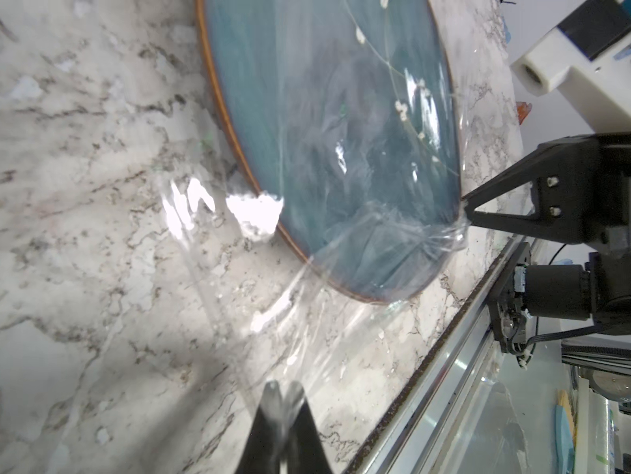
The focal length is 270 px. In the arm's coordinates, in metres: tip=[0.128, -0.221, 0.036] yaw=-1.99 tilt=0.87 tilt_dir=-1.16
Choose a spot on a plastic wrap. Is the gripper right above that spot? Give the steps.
Plastic wrap: at (342, 124)
Going straight down, the gripper lands at: (243, 373)
Error right in the picture ≈ 0.038 m
Error up in the picture ≈ 0.109 m
Picture right, in the arm's axes = (cos(yaw), sin(yaw)) = (cos(-1.99), sin(-1.99)) = (-0.407, -0.913)
Picture up, in the arm's axes = (-sin(yaw), cos(yaw)) = (0.913, -0.407)
Move = error right × picture right + error up × picture up = 0.038 × (-0.407, -0.913) + 0.109 × (0.913, -0.407) = (0.084, -0.079) m
Target = tip + move = (0.128, -0.221) + (0.084, -0.079) = (0.212, -0.300) m
Distance to move = √(0.084² + (-0.079)²) = 0.115 m
Lined up (within 0.02 m)? 0.115 ≥ 0.02, so no
